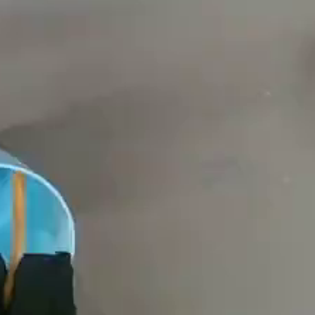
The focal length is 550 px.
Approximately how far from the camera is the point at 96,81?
309 mm

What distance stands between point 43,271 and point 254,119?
24.0 centimetres

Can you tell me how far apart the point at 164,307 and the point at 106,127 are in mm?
133

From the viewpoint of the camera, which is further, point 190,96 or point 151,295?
point 151,295

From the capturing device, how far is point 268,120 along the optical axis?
35.7cm

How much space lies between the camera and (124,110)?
0.321 meters

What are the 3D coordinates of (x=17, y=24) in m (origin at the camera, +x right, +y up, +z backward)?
(-0.075, 0.072, -0.283)

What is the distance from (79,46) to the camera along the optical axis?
299 millimetres

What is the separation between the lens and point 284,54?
345 mm

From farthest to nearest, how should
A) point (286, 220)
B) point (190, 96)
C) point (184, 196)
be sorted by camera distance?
point (286, 220) > point (184, 196) > point (190, 96)

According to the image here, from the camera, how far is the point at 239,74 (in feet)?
1.114

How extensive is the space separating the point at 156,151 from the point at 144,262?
2.92 inches

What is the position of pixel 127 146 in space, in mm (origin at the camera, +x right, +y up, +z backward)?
(-18, 7, -329)

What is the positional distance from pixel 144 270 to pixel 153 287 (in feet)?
0.049

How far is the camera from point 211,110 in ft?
1.119

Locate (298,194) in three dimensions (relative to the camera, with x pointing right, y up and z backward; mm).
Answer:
(89, -23, -384)

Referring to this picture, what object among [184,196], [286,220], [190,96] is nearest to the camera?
[190,96]

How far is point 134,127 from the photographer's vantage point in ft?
1.073

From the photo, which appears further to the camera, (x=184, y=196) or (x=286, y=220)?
(x=286, y=220)

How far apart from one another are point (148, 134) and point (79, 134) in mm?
42

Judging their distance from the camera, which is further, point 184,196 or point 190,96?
point 184,196

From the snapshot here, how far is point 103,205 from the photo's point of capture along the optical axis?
1.106 ft

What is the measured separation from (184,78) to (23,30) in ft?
0.326
